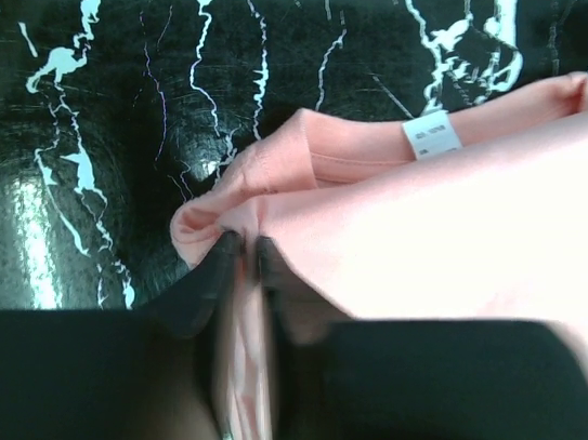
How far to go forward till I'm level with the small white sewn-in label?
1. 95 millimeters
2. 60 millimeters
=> 2. 60 millimeters
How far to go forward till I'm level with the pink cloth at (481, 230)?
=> 21 millimeters.
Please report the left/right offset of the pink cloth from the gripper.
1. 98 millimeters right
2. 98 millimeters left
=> 1. 98 millimeters right
